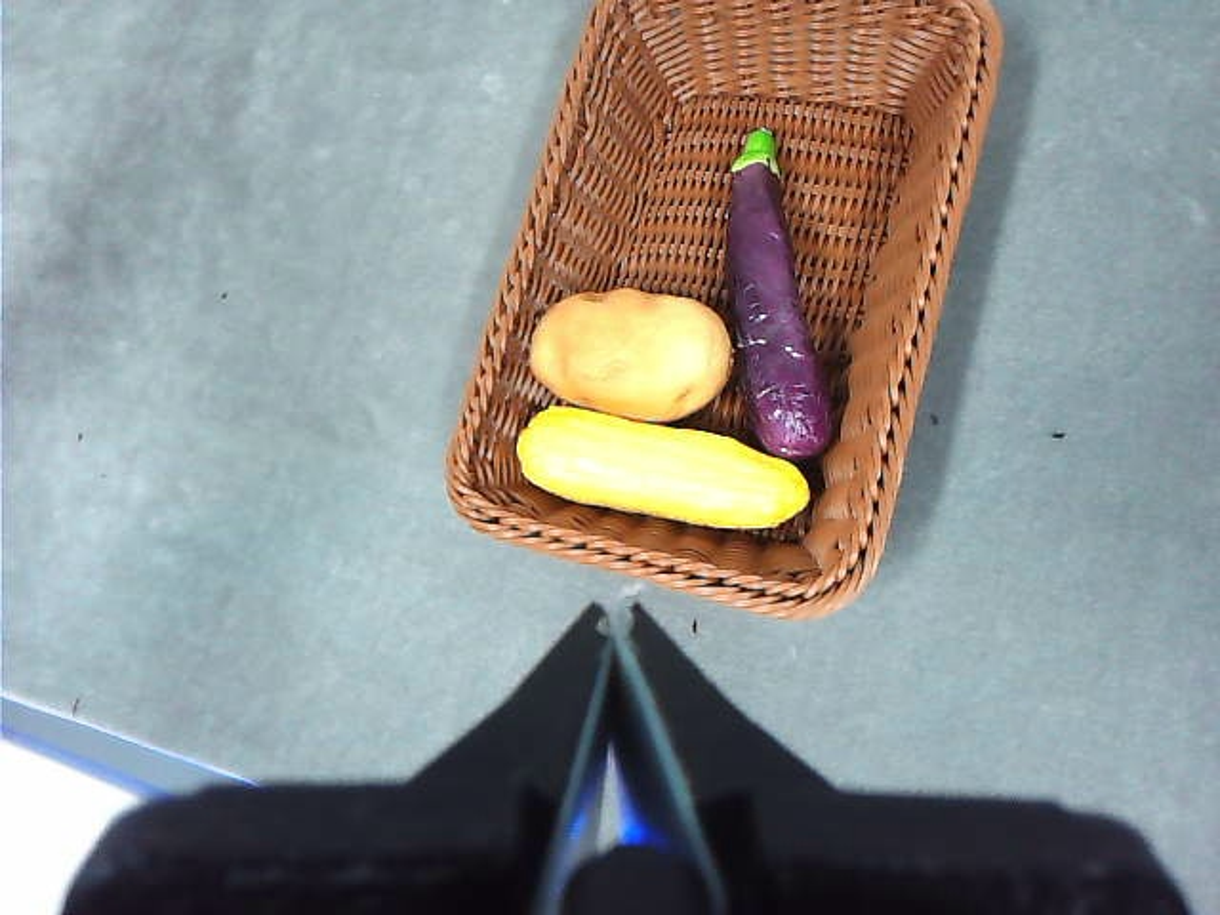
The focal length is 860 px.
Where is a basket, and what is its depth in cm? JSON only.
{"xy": [898, 305], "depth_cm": 36.6}
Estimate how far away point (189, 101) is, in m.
0.550
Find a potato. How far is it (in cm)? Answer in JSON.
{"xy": [633, 353], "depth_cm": 36.7}
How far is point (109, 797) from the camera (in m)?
0.448
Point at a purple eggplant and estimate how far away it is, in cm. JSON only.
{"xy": [774, 321], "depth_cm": 37.3}
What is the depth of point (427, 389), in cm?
46.4
